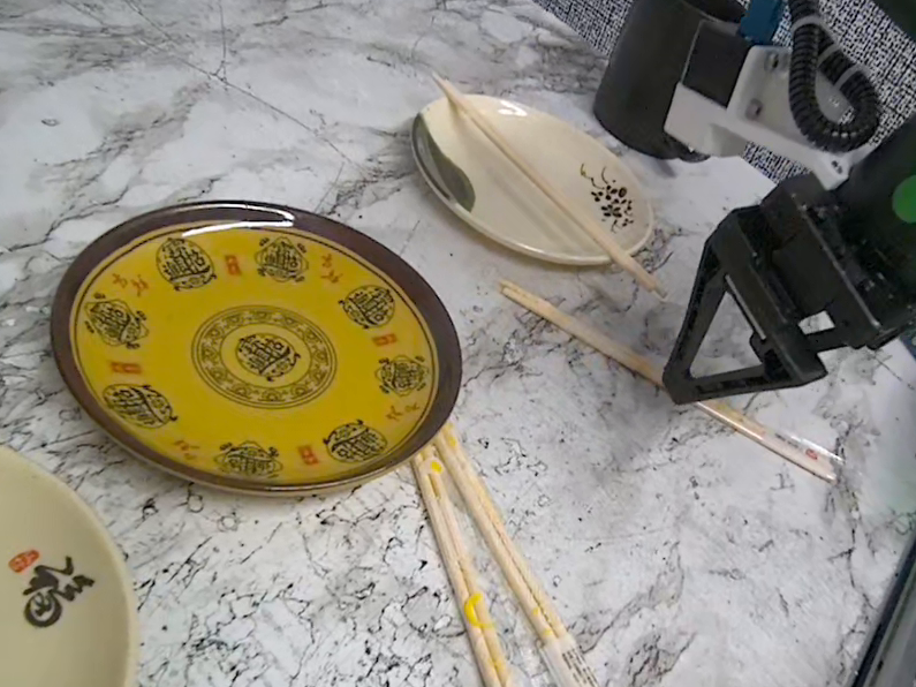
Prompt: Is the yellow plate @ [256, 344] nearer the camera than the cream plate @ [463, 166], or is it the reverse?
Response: The yellow plate.

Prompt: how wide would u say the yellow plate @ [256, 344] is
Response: About 147 millimeters.

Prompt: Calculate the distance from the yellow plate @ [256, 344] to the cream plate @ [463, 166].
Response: About 189 millimeters.

